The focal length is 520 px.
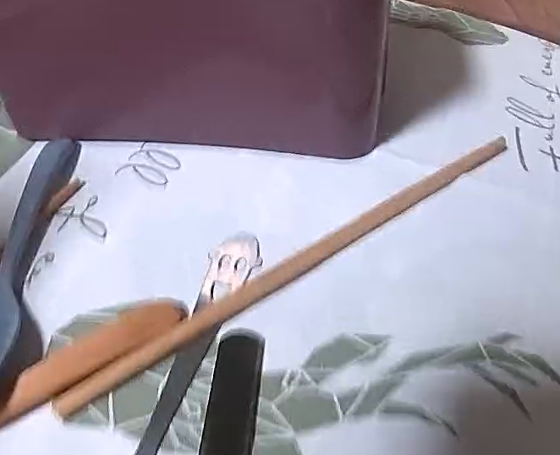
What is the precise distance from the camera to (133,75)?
0.677ft

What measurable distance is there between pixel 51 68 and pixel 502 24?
285mm

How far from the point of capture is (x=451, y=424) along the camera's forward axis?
131 millimetres

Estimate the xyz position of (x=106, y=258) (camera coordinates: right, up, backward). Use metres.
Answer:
(-0.063, -0.010, -0.182)

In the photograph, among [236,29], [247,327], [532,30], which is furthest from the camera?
[532,30]

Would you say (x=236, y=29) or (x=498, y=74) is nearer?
(x=236, y=29)

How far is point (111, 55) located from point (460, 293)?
160mm

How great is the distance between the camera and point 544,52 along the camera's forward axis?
11.67 inches

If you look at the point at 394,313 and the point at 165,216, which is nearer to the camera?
the point at 394,313

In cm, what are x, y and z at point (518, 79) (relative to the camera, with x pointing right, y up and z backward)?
(13.6, 9.2, -27.0)

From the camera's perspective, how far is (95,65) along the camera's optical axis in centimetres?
20.5

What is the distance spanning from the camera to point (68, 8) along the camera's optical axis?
0.186 metres

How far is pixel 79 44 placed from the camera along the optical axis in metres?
0.199

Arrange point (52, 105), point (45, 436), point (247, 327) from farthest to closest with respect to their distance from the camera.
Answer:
1. point (52, 105)
2. point (247, 327)
3. point (45, 436)

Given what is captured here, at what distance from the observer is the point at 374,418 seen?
0.438 feet

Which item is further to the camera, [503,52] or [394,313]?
[503,52]

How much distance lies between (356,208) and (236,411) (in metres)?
0.092

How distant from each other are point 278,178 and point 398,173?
0.159 feet

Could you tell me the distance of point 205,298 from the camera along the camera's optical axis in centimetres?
16.5

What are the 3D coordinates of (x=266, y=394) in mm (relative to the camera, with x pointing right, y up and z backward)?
(-3, -46, -140)

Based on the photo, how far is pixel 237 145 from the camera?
0.729 ft

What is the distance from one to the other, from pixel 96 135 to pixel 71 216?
5.2 cm

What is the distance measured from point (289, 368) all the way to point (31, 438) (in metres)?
0.080
